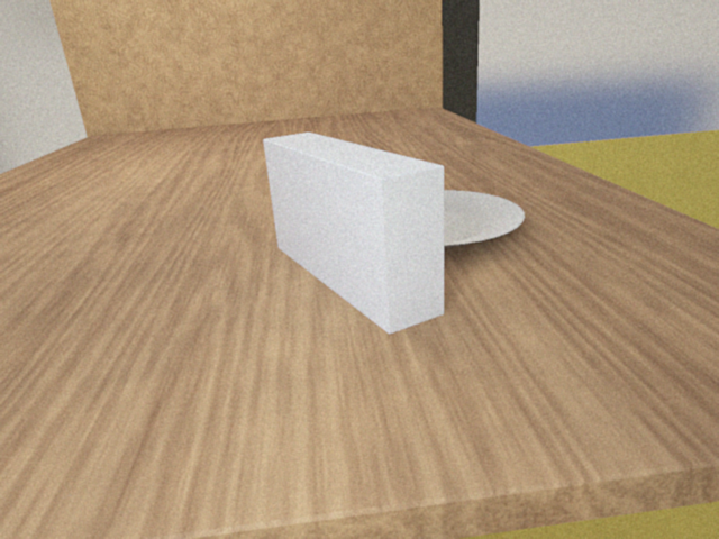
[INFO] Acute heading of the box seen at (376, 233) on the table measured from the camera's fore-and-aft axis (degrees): 28
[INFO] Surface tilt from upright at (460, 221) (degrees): 90
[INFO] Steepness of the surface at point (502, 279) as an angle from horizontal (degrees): 0
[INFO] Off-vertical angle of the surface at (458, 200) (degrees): 69
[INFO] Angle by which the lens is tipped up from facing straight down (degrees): 66
